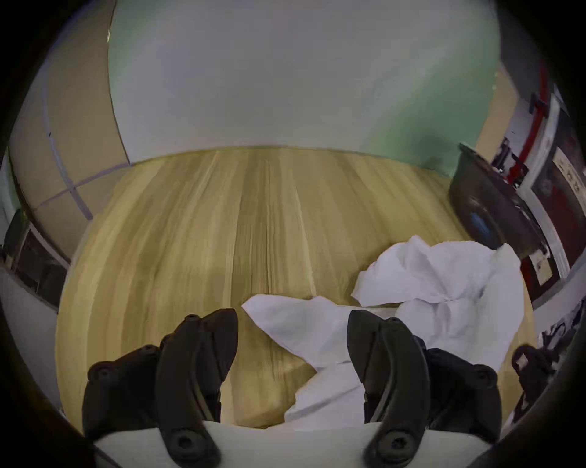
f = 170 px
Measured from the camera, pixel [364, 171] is 34.5cm away.
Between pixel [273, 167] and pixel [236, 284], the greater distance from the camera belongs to pixel [273, 167].
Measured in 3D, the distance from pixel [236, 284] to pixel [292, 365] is 9.7cm.
